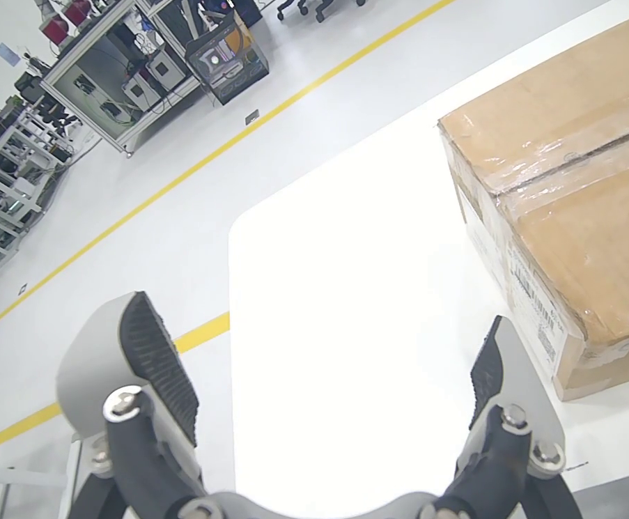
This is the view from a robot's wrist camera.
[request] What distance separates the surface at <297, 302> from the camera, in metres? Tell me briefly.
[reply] Somewhere near 0.47 m.
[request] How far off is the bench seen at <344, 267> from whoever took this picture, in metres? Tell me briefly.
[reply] Depth: 0.45 m.
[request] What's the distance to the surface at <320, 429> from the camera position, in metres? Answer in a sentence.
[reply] It's about 0.36 m away.
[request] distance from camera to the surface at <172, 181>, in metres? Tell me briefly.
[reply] Depth: 2.34 m.
